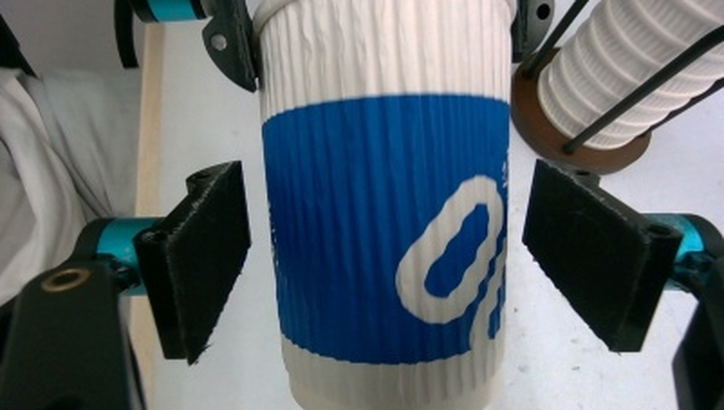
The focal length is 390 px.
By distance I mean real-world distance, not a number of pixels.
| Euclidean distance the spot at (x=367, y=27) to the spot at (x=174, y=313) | 0.064 metres |
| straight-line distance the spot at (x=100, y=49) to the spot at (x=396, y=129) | 1.177 metres |
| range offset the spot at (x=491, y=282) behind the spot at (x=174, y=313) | 0.027 metres |
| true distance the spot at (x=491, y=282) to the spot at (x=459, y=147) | 0.034 metres |
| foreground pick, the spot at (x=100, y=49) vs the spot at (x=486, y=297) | the spot at (x=486, y=297) |
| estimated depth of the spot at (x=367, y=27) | 0.078 metres |
